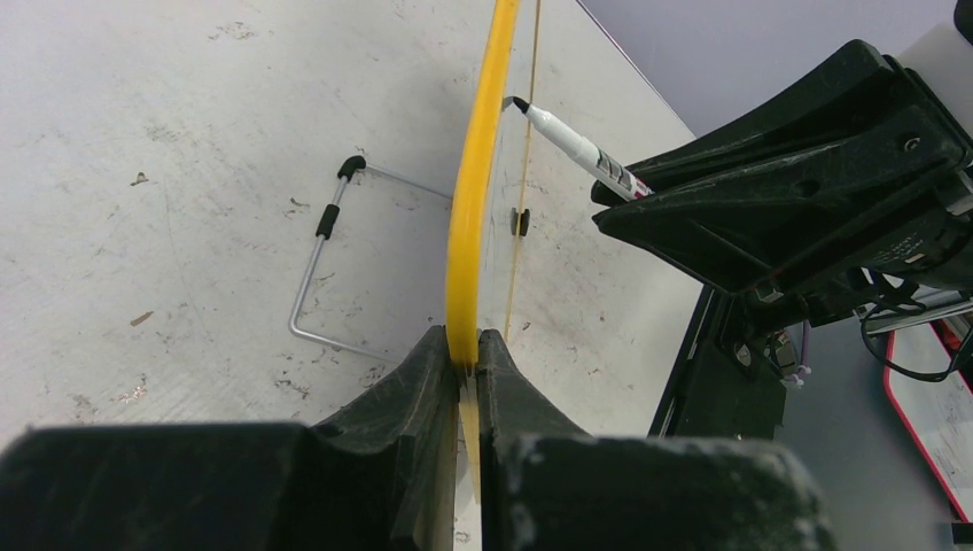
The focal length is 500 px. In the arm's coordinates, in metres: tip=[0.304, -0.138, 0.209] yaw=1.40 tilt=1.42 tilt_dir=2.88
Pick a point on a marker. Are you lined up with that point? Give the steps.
Marker: at (592, 160)
Going straight down, the gripper lands at: (301, 443)
Offset right in the picture ≈ 0.046 m
Offset up in the picture ≈ 0.081 m
Picture right, in the arm's axes = (cos(yaw), sin(yaw)) = (cos(1.40), sin(1.40)) = (0.170, 0.985)
Picture up, in the arm's axes = (-sin(yaw), cos(yaw)) = (-0.985, 0.170)
Move = offset right * picture right + offset up * picture up = 0.046 * (0.170, 0.985) + 0.081 * (-0.985, 0.170) = (-0.072, 0.059) m
Goal = tip + move = (0.304, -0.138) + (-0.072, 0.059) = (0.232, -0.079) m
Length of the move = sqrt((-0.072)^2 + 0.059^2) = 0.093 m
Lined up (within 0.02 m)? 0.093 >= 0.02, so no
